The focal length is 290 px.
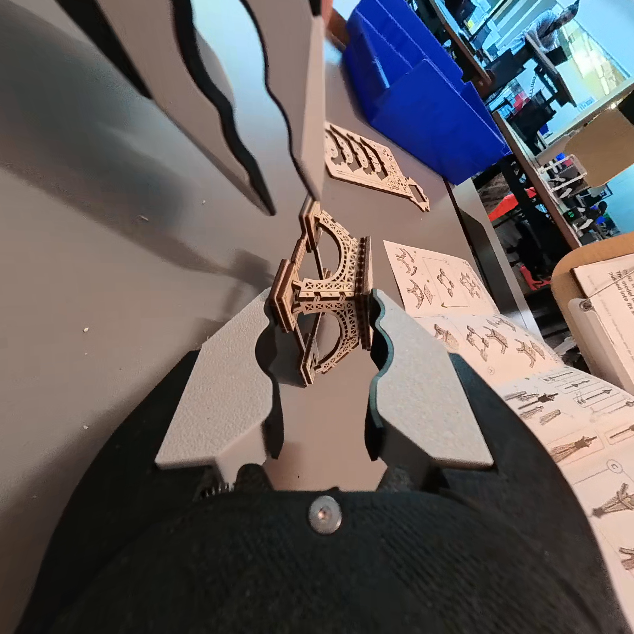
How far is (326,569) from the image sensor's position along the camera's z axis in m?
0.043

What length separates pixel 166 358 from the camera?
144 millimetres

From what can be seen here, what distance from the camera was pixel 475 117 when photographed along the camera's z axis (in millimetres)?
437

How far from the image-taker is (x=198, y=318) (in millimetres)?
161

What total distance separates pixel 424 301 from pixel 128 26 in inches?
11.29

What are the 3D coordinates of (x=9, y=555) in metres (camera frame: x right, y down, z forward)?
(-0.098, 0.077, 0.094)

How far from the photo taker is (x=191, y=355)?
3.57 inches

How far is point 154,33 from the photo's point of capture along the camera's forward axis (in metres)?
0.101

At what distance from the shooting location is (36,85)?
0.161 meters

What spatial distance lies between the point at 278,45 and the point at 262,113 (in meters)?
0.211

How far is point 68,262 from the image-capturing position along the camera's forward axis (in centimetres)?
13.6

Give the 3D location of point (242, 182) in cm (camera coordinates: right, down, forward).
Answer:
(-3.5, -6.2, 13.4)

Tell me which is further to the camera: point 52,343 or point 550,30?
point 550,30

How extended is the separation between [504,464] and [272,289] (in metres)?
0.096

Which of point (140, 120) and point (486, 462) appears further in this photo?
point (140, 120)

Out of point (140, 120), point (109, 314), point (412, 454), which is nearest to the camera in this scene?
point (412, 454)

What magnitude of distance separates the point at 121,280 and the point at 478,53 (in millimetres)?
4570

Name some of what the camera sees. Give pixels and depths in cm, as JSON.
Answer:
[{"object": "grey table", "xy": [94, 307], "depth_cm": 13.5}]
